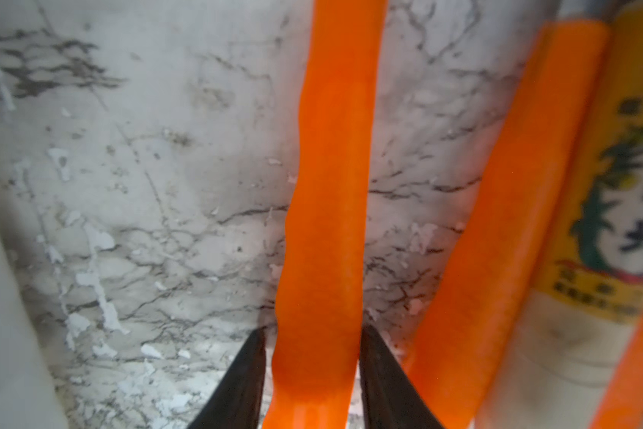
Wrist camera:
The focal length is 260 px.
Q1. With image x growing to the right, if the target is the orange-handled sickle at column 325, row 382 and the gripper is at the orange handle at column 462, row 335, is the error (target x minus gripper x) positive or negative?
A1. Negative

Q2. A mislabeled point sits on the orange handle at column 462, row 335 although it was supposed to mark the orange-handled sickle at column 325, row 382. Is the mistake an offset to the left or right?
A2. Right

